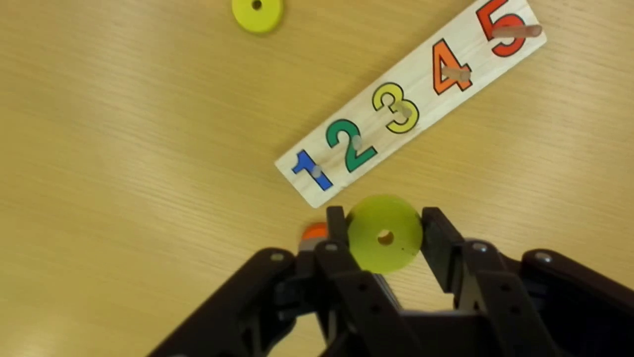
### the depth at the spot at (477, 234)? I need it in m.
0.324 metres

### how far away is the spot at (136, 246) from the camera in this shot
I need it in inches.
13.8 inches

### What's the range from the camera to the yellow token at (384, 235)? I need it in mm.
170 millimetres

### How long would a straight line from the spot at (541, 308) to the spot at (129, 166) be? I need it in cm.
32.0 centimetres

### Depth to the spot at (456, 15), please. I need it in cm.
26.4 centimetres

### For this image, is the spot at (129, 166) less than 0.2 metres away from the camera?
nope

